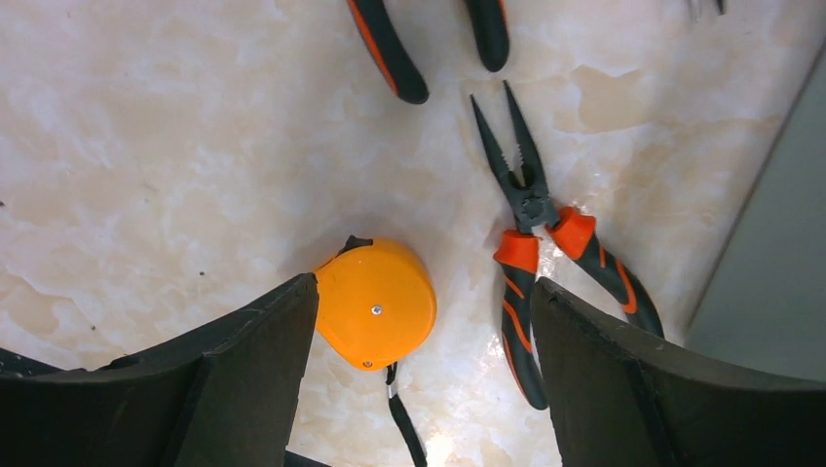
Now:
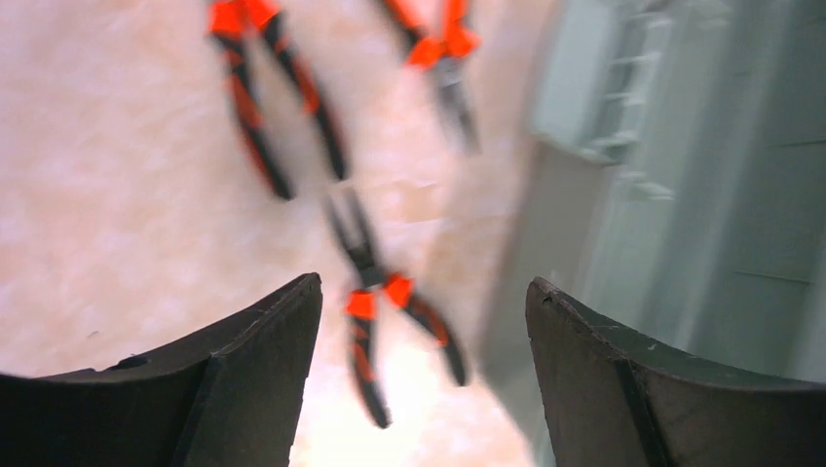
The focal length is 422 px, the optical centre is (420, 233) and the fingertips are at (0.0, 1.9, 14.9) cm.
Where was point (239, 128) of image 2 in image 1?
[345, 1]
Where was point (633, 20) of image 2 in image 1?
out of view
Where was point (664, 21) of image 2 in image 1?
out of view
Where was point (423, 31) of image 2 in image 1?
out of view
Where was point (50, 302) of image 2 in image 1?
[155, 236]
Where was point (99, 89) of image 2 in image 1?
out of view
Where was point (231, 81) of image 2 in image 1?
out of view
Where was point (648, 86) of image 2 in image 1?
out of view
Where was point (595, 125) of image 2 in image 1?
out of view
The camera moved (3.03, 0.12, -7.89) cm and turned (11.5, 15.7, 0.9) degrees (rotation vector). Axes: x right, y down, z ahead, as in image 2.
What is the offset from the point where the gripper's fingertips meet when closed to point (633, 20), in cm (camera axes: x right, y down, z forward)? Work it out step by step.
In image 1: out of view, so can't triangulate
Depth ≈ 22.1 cm
Right of the camera ≈ 11.3 cm
Down from the camera ≈ -11.3 cm
Offset = (right, down, depth) - fingertips = (11.3, -11.3, 22.1) - (0.0, 1.9, 14.9) = (11.3, -13.2, 7.2) cm
Would closing now pinch that exact spot? no
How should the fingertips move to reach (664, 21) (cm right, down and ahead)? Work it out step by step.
In image 1: out of view, so can't triangulate
Depth ≈ 21.2 cm
Right of the camera ≈ 12.5 cm
Down from the camera ≈ -10.8 cm
Offset = (right, down, depth) - fingertips = (12.5, -10.8, 21.2) - (0.0, 1.9, 14.9) = (12.5, -12.7, 6.3) cm
Would closing now pinch that exact spot? no
